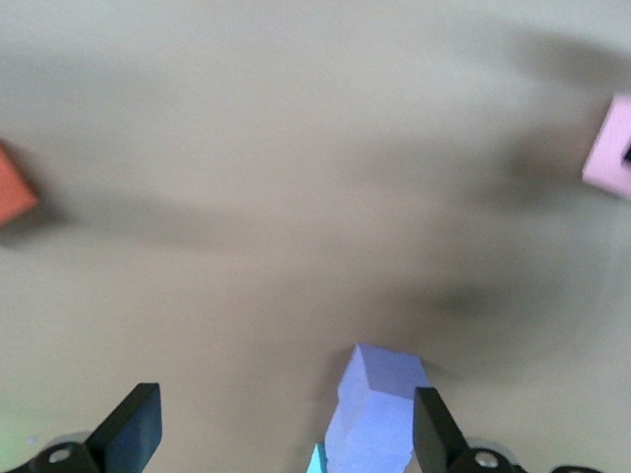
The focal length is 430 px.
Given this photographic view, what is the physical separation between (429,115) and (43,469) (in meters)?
0.292

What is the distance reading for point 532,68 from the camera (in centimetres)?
29.9

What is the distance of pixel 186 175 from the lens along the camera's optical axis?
1.052 feet

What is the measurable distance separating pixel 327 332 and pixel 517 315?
0.549 ft

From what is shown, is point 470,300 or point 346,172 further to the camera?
point 470,300

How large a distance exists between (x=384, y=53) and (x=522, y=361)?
11.76 inches

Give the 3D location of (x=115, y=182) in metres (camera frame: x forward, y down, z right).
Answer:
(0.321, -0.041, -0.149)

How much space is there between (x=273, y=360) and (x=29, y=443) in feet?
0.865

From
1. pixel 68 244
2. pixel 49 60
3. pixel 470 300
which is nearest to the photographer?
pixel 49 60

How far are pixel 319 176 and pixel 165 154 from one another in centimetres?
11.4

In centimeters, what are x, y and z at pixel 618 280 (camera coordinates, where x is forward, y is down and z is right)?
(36.5, 3.8, 26.0)

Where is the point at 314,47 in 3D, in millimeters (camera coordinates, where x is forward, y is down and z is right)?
(290, -127, -1)

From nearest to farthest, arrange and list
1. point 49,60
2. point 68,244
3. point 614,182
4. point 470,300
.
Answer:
point 49,60 → point 614,182 → point 68,244 → point 470,300

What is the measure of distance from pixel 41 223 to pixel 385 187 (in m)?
0.267

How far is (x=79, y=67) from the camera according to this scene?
0.290 m

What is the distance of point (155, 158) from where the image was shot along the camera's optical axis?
12.40 inches

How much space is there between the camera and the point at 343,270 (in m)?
0.353

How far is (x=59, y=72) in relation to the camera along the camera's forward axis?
0.291 metres

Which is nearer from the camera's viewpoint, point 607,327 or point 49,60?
point 49,60

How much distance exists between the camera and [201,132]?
0.309m

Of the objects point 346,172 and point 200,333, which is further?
point 200,333

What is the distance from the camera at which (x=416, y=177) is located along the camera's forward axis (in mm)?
326

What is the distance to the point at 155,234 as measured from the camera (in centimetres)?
33.7
